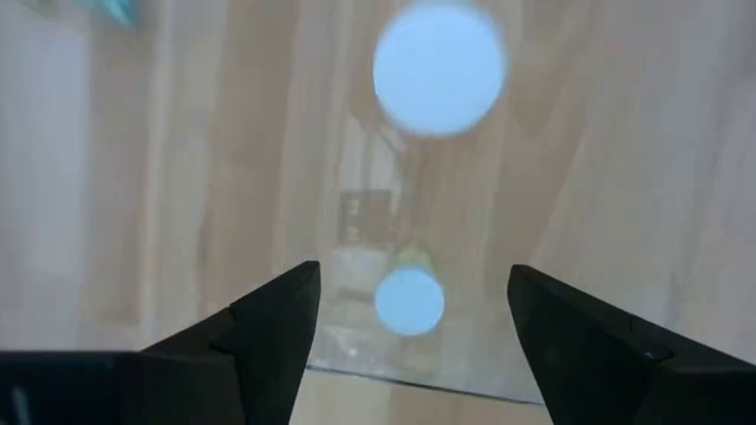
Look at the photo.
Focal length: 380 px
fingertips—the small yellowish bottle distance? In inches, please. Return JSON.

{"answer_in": 1.4}

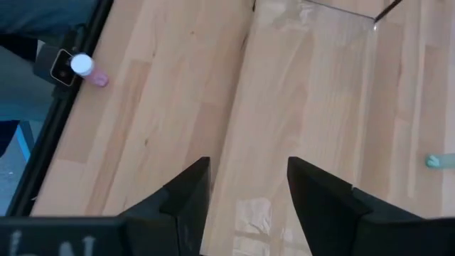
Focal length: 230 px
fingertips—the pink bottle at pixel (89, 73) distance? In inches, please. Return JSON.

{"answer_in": 11.7}

